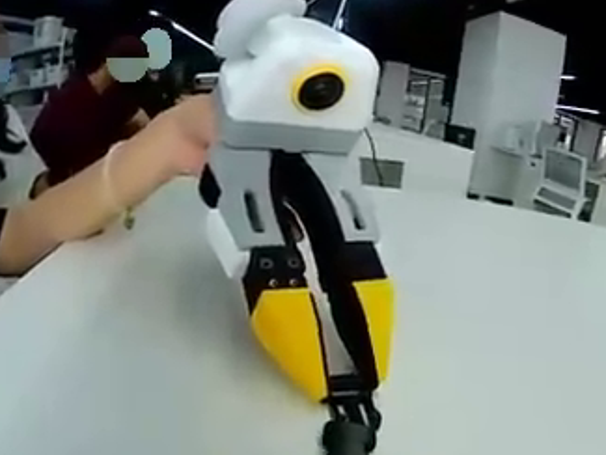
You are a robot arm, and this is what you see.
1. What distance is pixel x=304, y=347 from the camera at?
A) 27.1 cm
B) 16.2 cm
B) 16.2 cm
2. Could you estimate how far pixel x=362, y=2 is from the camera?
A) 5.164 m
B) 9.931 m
A) 5.164 m
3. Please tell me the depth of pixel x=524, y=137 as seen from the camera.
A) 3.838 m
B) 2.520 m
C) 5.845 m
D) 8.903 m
A) 3.838 m
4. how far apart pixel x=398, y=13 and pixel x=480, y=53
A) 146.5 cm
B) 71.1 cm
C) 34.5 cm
A) 146.5 cm
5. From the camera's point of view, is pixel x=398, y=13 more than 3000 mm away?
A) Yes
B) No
A) Yes
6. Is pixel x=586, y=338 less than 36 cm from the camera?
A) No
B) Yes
B) Yes
